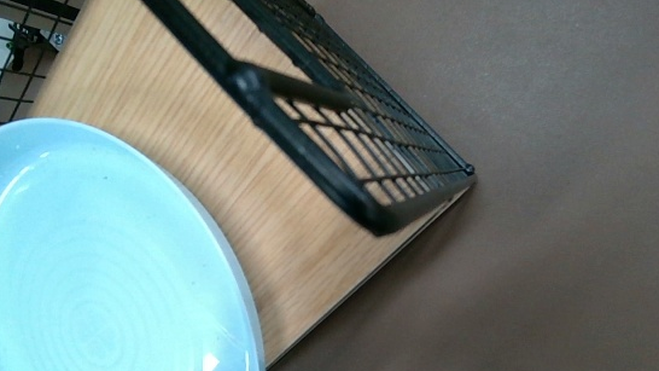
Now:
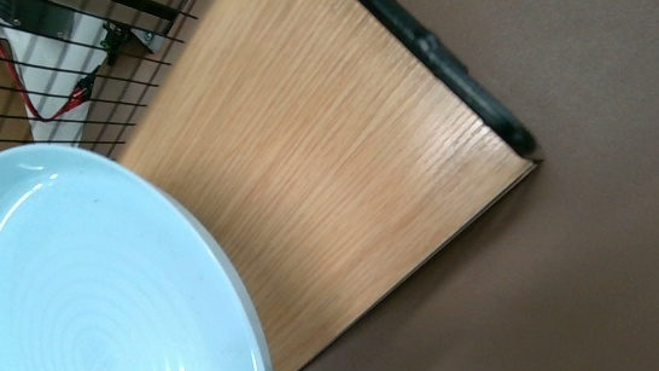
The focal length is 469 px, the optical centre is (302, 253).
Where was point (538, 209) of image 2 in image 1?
[473, 232]
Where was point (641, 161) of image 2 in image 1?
[573, 184]
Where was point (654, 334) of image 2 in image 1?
[589, 362]
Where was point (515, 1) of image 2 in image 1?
[445, 13]
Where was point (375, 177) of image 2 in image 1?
[274, 213]
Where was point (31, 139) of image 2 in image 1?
out of view
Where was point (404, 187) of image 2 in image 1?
[306, 226]
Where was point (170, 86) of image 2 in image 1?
[46, 102]
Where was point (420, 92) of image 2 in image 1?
hidden
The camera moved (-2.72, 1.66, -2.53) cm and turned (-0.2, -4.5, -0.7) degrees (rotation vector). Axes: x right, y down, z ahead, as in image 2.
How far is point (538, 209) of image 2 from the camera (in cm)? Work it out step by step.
Match in image 1: (473, 232)
Lens distortion: small
With the camera's turn undone = (473, 232) rotated by (0.2, 4.5, 0.7) degrees = (516, 232)
Parallax in y = 232 - 209 = 23 px
Pixels from centre = 232 - 253 = -21 px
Depth = (focal length · move down - pixels from centre · move ahead) / parallax = (469 · 1.66 - (-21) · (-2.53)) / 23 = (778.54 - 53.13) / 23 = 725.41 / 23 = 31.5 cm
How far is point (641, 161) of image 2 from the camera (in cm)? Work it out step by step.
Match in image 1: (573, 184)
Lens distortion: small
With the camera's turn undone = (573, 184) rotated by (0.2, 4.5, 0.7) degrees = (626, 182)
Parallax in y = 182 - 161 = 21 px
Pixels from centre = 182 - 253 = -71 px
Depth = (focal length · move down - pixels from centre · move ahead) / parallax = (469 · 1.66 - (-71) · (-2.53)) / 21 = (778.54 - 179.63) / 21 = 598.91 / 21 = 28.5 cm
